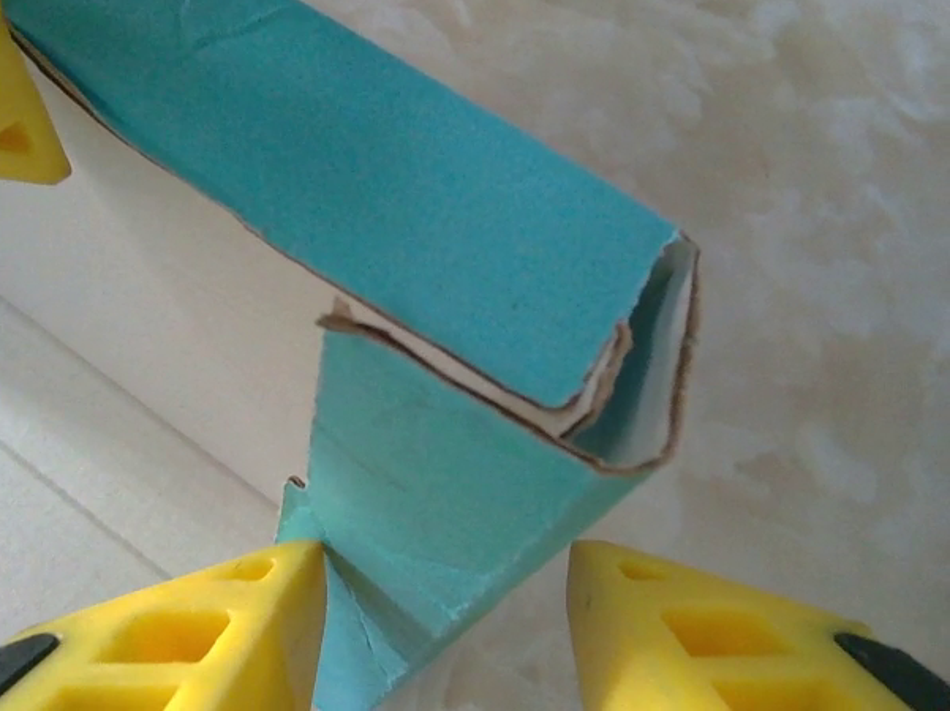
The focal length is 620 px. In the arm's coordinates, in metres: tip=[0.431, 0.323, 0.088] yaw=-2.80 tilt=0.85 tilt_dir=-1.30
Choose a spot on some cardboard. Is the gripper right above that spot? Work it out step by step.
Cardboard: at (505, 362)
Where the gripper would land: (448, 573)
Gap right in the picture: about 0.000 m
Gap up in the picture: about 0.016 m
Picture right, in the arm's axes = (cos(yaw), sin(yaw)) = (cos(-2.80), sin(-2.80)) = (-0.942, -0.335)
Picture up, in the arm's axes = (-sin(yaw), cos(yaw)) = (0.335, -0.942)
Move = gap right * picture right + gap up * picture up = 0.000 * (-0.942, -0.335) + 0.016 * (0.335, -0.942) = (0.005, -0.015) m
Goal = tip + move = (0.431, 0.323) + (0.005, -0.015) = (0.436, 0.308) m
Length of the move = sqrt(0.005^2 + (-0.015)^2) = 0.016 m
Lined up (within 0.02 m)? 0.016 < 0.02, so yes
